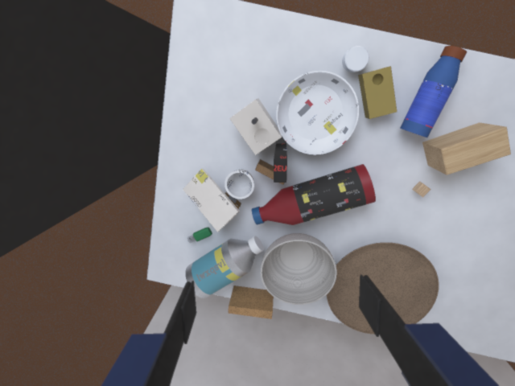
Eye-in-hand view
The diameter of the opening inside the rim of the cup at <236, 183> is 4.2 cm.
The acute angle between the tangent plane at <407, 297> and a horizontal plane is 0°.
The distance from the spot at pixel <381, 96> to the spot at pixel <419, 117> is 6.3 cm.
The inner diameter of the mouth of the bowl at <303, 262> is 12.3 cm.
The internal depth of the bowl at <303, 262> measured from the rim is 6.3 cm.
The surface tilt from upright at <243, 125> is 90°.
